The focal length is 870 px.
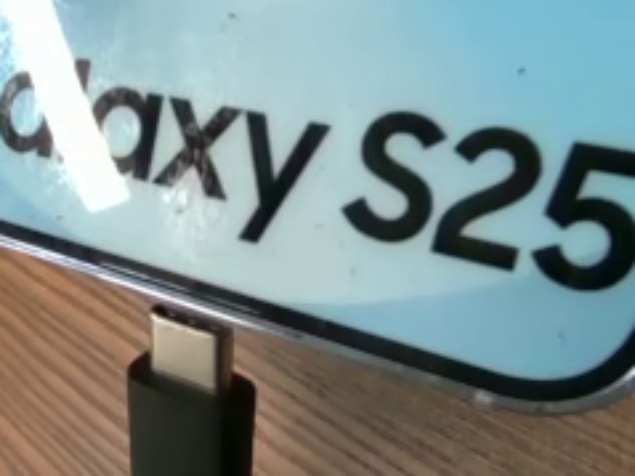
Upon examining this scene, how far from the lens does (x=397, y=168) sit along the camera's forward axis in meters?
0.063

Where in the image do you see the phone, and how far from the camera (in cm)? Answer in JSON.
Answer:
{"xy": [413, 11], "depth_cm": 6.3}

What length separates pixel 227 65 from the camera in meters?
0.068

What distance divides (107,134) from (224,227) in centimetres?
1.4

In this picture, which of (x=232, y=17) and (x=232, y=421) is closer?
(x=232, y=17)

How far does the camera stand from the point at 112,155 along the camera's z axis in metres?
0.073

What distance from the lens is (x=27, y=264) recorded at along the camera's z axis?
1.081 feet

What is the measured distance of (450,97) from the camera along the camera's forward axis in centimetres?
6.2

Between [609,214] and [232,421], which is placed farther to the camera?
[232,421]

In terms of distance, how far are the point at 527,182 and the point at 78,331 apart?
0.902 feet

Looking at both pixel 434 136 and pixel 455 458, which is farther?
pixel 455 458

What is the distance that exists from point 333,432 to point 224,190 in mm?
184

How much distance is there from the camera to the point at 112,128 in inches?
2.87

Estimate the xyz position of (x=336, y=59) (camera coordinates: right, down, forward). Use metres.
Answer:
(0.001, -0.013, 0.065)

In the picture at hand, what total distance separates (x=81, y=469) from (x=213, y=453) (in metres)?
0.251

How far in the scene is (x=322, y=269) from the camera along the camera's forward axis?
6.5cm

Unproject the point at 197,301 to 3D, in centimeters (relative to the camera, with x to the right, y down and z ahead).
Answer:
(-1.0, 0.5, 7.0)

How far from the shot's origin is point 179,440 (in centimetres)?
9.0
